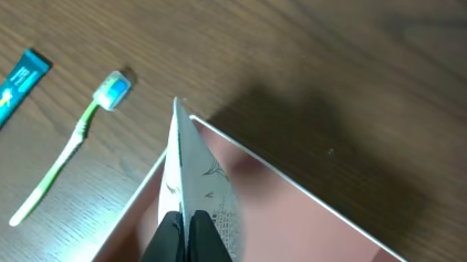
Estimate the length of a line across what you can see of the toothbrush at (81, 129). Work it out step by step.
Actual span: about 19.4 cm
Opposite edges: (8, 221), (124, 76)
Apparent span = sqrt((124 - 8)^2 + (221 - 76)^2) = 186 px
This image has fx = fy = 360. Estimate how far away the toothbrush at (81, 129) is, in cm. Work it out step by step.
Distance from the camera = focal length * actual span / apparent span = 360 * 19.4 / 186 = 37.5 cm
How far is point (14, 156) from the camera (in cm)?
37.7
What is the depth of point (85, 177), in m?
0.36
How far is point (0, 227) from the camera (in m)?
0.37
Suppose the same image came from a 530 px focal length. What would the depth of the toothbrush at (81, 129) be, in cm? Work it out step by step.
Distance from the camera = focal length * actual span / apparent span = 530 * 19.4 / 186 = 55.3 cm
